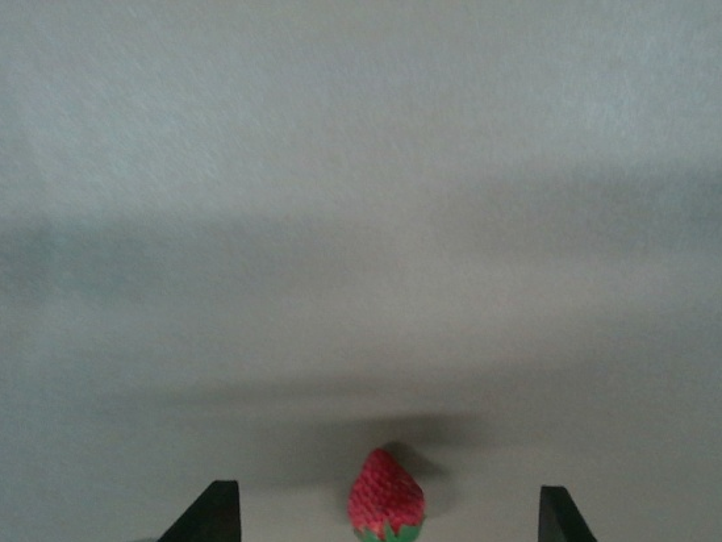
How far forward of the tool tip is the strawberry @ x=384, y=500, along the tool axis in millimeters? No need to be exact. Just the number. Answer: 34
